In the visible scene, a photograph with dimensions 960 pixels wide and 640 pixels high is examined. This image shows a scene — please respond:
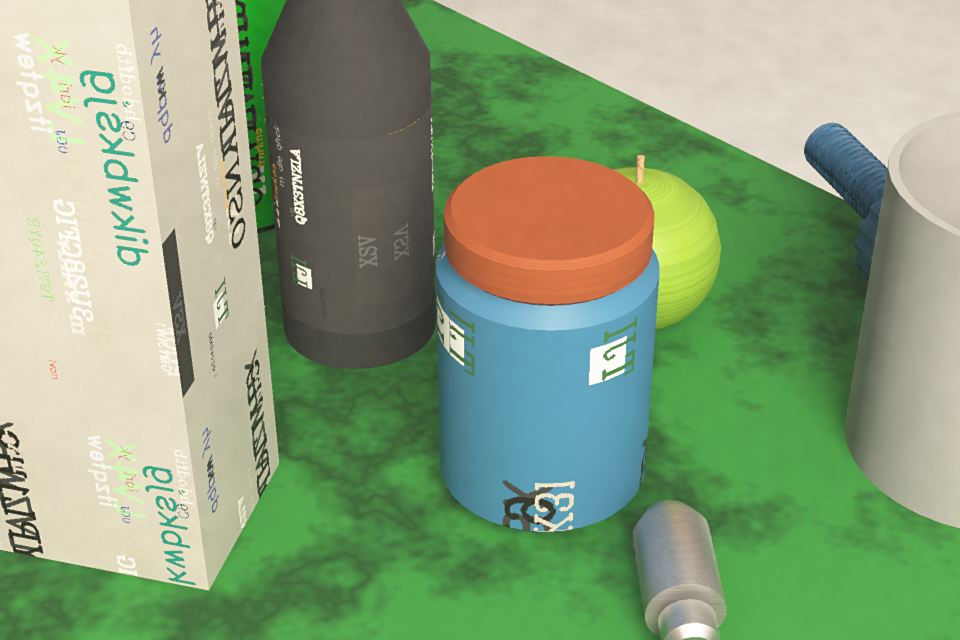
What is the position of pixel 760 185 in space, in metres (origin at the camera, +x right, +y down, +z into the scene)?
(0.114, -0.055, 0.668)

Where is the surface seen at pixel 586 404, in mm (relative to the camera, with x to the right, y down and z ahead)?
(30, 24, 467)

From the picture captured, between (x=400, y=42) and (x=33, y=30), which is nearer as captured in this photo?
(x=33, y=30)

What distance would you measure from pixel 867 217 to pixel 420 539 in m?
0.206

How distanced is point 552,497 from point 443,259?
0.078m

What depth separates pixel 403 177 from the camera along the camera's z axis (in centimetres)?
53.2

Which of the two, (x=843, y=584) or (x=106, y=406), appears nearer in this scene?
(x=106, y=406)

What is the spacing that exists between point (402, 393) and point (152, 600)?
11.9 centimetres

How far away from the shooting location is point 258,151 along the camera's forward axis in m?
0.615

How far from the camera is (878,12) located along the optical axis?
2549mm

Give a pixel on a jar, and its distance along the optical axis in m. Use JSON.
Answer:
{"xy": [545, 342], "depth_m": 0.452}

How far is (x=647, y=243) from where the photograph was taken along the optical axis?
1.499ft

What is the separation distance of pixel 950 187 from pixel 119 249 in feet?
0.870

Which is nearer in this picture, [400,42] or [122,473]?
[122,473]

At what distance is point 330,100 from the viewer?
0.508 metres

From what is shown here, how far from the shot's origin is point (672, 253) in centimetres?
55.1

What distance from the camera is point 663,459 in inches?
20.84

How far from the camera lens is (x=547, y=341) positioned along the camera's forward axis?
0.452m
